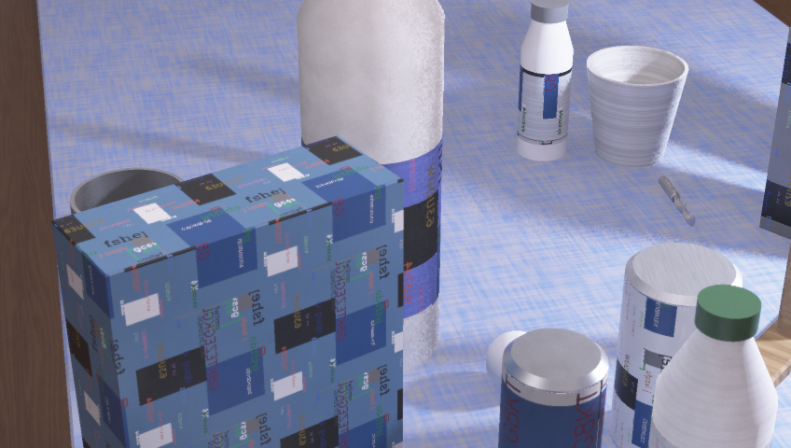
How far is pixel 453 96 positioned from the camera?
1280mm

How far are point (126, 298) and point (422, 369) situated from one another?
12.62 inches

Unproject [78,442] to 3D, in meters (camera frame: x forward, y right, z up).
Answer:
(0.841, -0.193, -0.133)

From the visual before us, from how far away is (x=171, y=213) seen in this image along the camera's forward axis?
66.2 cm

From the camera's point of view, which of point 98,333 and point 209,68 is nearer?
point 98,333

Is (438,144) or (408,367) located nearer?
(438,144)

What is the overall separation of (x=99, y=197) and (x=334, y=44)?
0.823 ft

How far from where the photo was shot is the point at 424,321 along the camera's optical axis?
897 mm

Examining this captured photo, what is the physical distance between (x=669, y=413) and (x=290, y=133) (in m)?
0.611

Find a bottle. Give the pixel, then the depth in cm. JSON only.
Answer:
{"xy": [716, 380], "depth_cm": 65.5}

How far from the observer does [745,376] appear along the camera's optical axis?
65.6cm

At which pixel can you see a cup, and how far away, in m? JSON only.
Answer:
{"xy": [633, 108], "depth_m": 1.119}

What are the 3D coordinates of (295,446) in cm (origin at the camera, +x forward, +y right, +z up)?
(72.8, -5.3, -11.7)

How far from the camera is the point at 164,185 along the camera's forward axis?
3.141ft

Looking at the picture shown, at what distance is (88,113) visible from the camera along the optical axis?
4.093 ft

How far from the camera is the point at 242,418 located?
0.697m

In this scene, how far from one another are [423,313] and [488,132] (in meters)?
0.356

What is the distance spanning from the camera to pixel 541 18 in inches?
43.76

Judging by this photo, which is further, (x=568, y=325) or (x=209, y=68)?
(x=209, y=68)
